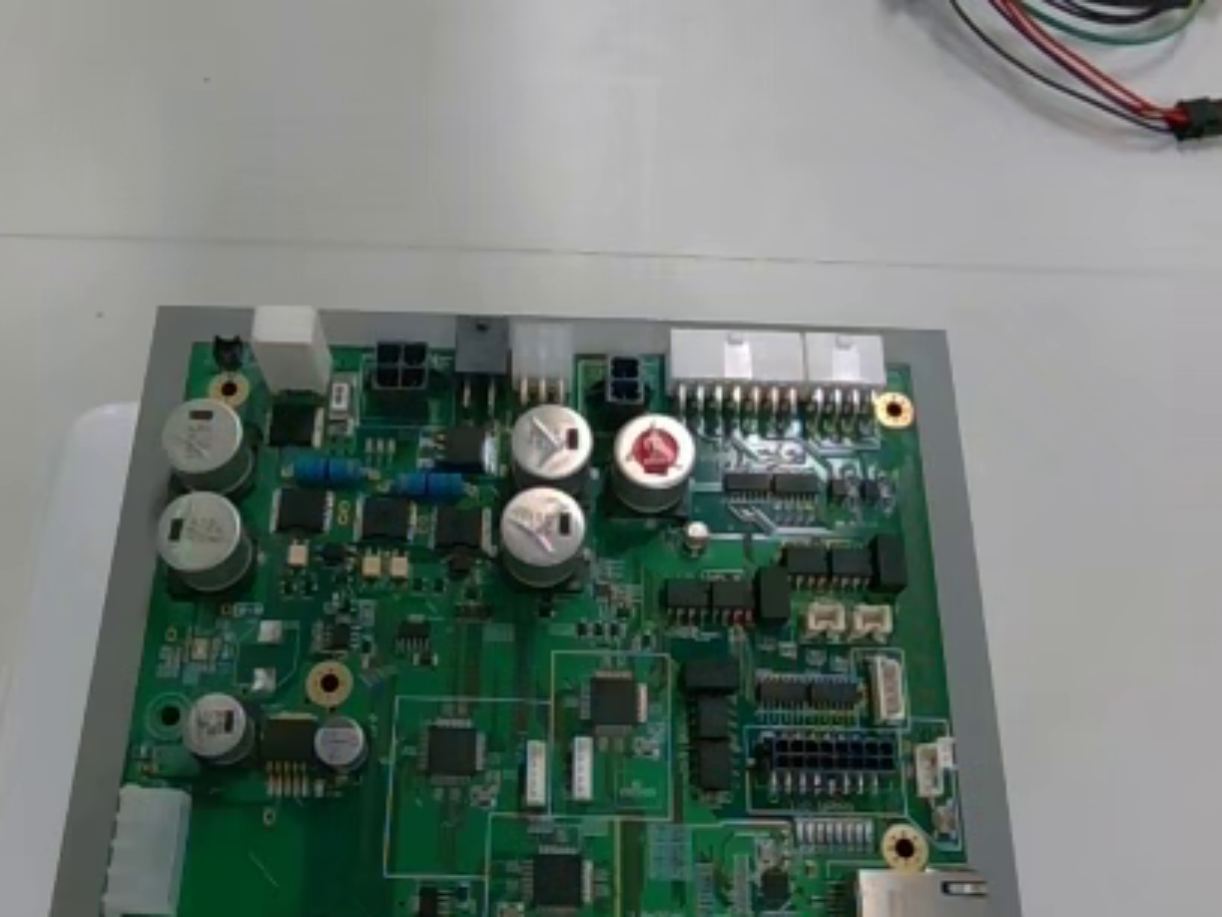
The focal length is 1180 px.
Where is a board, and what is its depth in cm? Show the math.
Pixel: (747, 729)
Edge pixels: (143, 656), (945, 684)
Size in pixels = √((945 − 143)² + (684 − 656)²) = 802 px
Actual size ≈ 17.2 cm
Distance = focal length × actual size ÷ size in pixels = 1180 × 17.2 ÷ 802 = 25.3 cm
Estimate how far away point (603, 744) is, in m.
0.25
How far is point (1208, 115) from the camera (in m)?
0.50
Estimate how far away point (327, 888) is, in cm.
23.4
